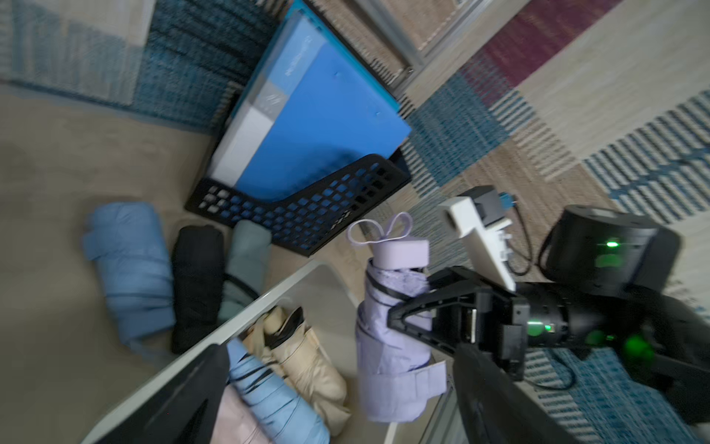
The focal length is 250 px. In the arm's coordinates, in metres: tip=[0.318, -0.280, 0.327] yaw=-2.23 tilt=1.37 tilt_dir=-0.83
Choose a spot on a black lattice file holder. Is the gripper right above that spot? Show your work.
Black lattice file holder: pixel (309, 218)
Where the gripper would land: below the picture
Offset right in the picture ≈ 0.083 m
Offset up in the picture ≈ 0.291 m
Picture right, in the arm's axes = (cos(yaw), sin(yaw)) = (cos(-2.23), sin(-2.23)) = (-0.612, -0.790)
Picture up, in the arm's axes = (-sin(yaw), cos(yaw)) = (0.790, -0.612)
Move = offset right × picture right + offset up × picture up = 0.083 × (-0.612, -0.790) + 0.291 × (0.790, -0.612) = (0.179, -0.244) m
Goal = tip + move = (0.318, -0.280) + (0.179, -0.244) = (0.497, -0.524) m
Distance to move = √(0.179² + (-0.244)²) = 0.303 m
Lined up (within 0.02 m)? 0.303 ≥ 0.02, so no
